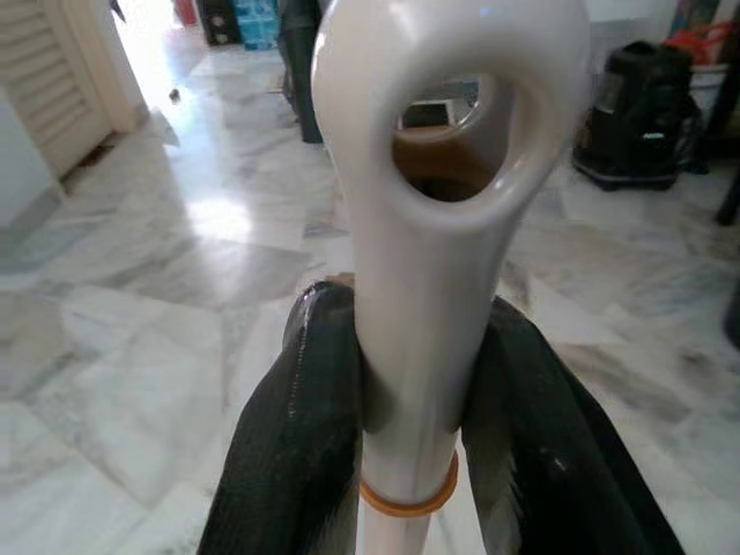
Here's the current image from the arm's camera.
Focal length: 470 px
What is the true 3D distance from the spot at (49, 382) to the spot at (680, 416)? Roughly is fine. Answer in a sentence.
The actual distance between the spot at (49, 382) and the spot at (680, 416) is close to 132 cm.

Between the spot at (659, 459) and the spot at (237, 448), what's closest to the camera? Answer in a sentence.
Checking the spot at (659, 459) against the spot at (237, 448), the one with less depth is the spot at (237, 448).

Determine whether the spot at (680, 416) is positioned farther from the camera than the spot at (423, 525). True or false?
true

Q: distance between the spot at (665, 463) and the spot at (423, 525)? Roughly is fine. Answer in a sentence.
The Euclidean distance from the spot at (665, 463) to the spot at (423, 525) measures 91 cm.

